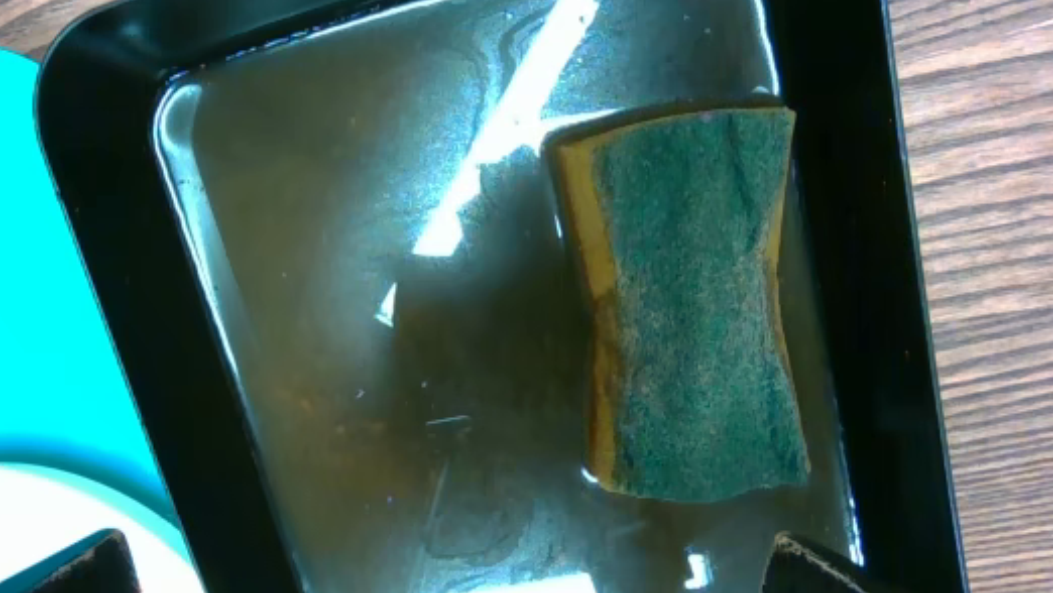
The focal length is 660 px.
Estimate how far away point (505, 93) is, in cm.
17.9
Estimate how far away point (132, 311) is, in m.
0.171
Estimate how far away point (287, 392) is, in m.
0.203
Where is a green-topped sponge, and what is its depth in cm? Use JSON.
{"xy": [674, 180], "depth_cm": 15.1}
